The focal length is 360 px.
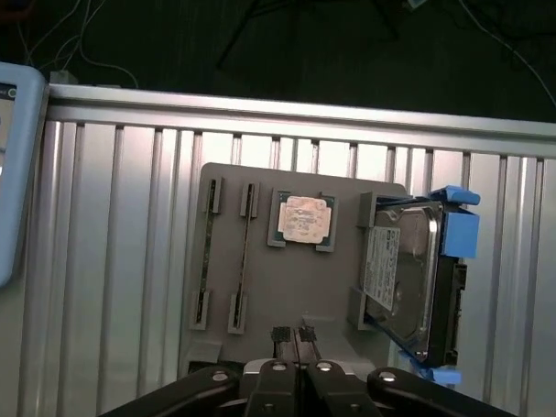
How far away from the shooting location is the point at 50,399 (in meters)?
0.351

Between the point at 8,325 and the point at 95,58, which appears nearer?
the point at 8,325

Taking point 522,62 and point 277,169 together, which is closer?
point 277,169

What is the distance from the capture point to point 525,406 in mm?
374

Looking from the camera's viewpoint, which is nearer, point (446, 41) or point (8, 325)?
point (8, 325)

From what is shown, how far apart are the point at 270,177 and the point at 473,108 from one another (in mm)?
1148

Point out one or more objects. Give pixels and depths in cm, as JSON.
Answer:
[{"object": "grey tray", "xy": [286, 286], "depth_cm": 35.7}, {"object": "hard drive", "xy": [403, 268], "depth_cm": 25.2}]

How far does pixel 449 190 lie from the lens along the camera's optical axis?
21.6 cm

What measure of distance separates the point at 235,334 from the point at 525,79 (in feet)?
4.597

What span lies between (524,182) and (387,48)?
1006 mm

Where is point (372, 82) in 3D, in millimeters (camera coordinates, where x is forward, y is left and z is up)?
(1224, -317, 421)

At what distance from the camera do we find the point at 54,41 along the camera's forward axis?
3.989 ft

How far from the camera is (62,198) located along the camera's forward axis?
0.357 m

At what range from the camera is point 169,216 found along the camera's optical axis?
0.362m

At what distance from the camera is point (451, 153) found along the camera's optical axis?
37.8 centimetres

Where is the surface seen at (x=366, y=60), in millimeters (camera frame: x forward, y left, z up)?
(1229, -299, 500)

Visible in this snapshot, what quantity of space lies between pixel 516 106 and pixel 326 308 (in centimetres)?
126.2

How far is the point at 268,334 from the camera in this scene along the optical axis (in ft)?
1.158
